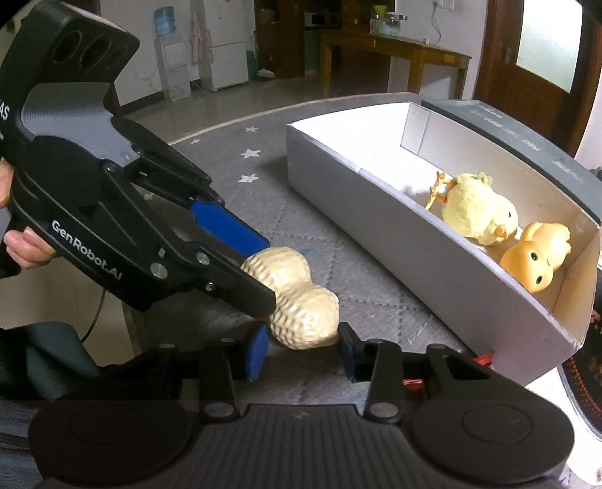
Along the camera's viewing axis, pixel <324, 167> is 218 mm out.
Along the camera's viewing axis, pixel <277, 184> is 289 mm out.
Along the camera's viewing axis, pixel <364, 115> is 274 mm out.
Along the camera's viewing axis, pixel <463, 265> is 144 mm out.
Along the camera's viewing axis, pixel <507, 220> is 194 mm out.
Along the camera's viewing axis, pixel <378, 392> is 63 mm out.
